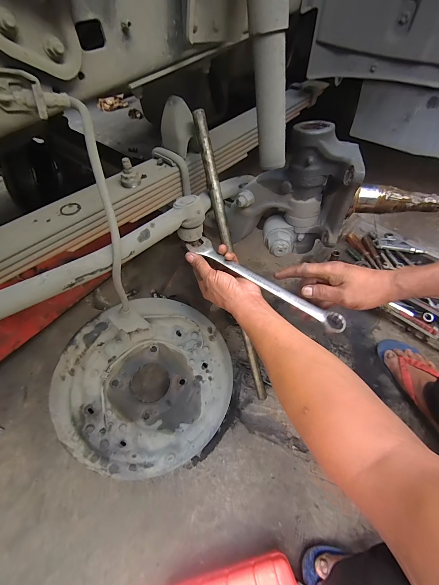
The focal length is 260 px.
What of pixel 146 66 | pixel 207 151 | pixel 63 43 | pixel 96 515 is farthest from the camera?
pixel 96 515

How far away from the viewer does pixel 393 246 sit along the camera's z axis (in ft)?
2.757

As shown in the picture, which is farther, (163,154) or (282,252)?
(163,154)

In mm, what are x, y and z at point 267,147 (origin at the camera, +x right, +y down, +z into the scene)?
(82, -250, 456)

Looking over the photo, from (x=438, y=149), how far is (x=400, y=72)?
192 millimetres

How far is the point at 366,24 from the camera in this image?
54.4 cm

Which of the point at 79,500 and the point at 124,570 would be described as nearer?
the point at 124,570

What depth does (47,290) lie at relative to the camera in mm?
316

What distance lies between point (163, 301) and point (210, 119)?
59.6cm

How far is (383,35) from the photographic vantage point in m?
0.550

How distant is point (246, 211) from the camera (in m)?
0.479

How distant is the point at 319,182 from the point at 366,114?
0.475 metres

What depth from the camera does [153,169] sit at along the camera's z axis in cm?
50.4

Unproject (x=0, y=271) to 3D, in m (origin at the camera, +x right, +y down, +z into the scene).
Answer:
(-0.302, -0.029, 0.365)

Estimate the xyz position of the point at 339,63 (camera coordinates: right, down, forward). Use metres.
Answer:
(0.276, -0.529, 0.610)

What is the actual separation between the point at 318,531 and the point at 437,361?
1.615 ft

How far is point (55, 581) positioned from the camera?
18.69 inches

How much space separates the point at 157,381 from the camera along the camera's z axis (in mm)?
683

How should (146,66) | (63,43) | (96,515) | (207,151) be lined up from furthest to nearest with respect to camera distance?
(96,515)
(207,151)
(146,66)
(63,43)

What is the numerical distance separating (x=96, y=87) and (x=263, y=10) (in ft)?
0.764

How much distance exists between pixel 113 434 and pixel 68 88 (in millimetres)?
545

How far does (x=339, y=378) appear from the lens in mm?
262
